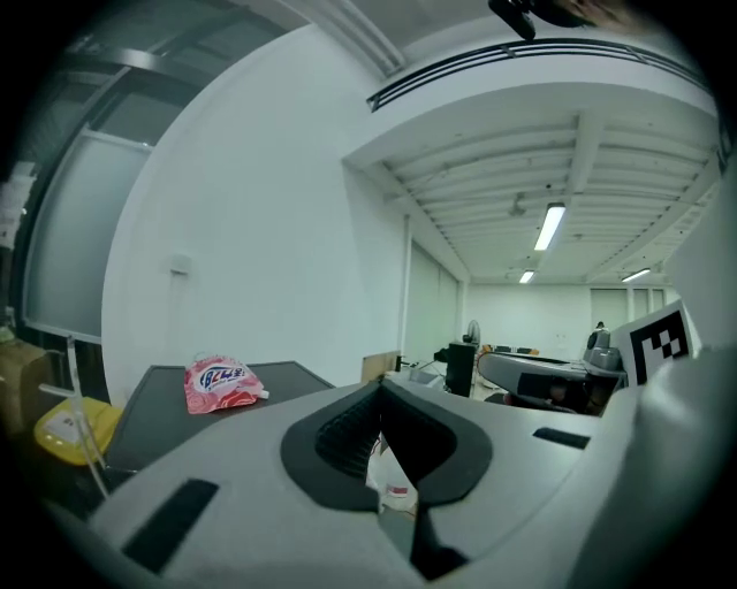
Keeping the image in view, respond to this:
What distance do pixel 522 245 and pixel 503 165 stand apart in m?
2.069

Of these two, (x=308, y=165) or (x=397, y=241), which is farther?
(x=397, y=241)

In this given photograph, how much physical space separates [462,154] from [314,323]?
1.968 meters

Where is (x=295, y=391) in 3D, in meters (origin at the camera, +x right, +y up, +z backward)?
(-0.243, -0.303, -0.474)

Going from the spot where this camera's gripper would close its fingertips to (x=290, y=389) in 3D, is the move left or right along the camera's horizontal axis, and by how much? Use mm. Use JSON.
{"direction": "left", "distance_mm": 271}

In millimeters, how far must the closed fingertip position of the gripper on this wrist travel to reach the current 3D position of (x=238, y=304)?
986

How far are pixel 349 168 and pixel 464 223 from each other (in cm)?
197.4

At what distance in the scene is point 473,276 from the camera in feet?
16.650

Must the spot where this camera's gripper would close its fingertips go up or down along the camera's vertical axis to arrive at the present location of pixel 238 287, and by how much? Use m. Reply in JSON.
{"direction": "up", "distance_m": 0.094}

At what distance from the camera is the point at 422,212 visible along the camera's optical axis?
7.473 ft

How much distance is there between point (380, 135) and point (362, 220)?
71.4 cm

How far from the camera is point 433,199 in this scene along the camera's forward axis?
203.2 cm

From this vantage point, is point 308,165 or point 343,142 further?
point 343,142

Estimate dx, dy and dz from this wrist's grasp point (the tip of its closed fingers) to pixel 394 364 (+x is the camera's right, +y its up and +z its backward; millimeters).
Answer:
(220, -715, -1724)

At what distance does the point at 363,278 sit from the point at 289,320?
731mm

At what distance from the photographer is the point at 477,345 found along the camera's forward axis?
2.215 meters

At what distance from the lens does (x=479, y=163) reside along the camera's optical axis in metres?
1.311

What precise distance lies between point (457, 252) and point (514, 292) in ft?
8.308

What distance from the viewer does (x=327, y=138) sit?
1143 mm

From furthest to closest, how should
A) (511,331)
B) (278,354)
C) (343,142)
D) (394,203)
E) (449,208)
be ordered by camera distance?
(511,331) > (449,208) > (394,203) > (343,142) > (278,354)

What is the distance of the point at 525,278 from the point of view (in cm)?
357.5

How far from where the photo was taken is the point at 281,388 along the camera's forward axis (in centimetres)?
47.8

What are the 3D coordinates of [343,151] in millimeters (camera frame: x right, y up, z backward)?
(-265, 1272, -1273)

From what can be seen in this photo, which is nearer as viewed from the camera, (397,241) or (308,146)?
(308,146)

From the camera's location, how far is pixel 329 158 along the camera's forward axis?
1.185 meters

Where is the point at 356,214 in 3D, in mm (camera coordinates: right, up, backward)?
(-151, 705, -1443)

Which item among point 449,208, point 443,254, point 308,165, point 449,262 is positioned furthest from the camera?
point 449,262
